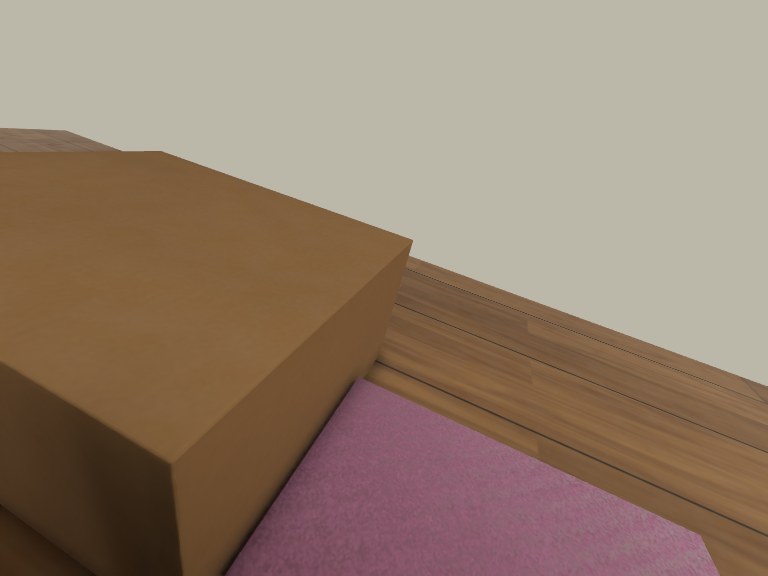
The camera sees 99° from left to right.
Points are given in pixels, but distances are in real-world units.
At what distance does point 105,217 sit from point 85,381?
0.258 meters

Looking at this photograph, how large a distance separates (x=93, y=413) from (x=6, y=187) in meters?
0.379

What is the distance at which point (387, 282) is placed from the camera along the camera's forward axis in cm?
47.7

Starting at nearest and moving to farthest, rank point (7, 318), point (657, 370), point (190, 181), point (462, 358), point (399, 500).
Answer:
point (7, 318) → point (399, 500) → point (190, 181) → point (462, 358) → point (657, 370)

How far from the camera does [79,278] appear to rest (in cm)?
26.2

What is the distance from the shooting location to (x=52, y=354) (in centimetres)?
19.6

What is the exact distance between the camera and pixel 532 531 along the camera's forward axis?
0.364 m

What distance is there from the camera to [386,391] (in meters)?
0.495

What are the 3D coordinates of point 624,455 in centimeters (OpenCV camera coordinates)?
(42.6, 29.7, 57.9)

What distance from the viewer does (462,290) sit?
3.372 feet

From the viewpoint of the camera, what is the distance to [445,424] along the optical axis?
1.530ft

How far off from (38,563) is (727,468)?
1.011 metres

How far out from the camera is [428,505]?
361mm

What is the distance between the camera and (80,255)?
289 mm

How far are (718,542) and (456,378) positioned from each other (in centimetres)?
42.8

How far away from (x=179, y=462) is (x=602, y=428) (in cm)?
72.0

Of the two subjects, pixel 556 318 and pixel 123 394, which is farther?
pixel 556 318

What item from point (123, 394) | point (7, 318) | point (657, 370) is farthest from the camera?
point (657, 370)

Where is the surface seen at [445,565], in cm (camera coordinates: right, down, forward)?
(5.9, 26.8, 31.5)

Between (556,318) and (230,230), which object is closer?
(230,230)

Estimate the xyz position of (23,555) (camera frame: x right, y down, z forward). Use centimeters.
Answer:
(-32.7, 24.3, 29.6)

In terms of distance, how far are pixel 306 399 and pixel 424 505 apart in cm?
18.2

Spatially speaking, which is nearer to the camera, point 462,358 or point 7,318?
point 7,318
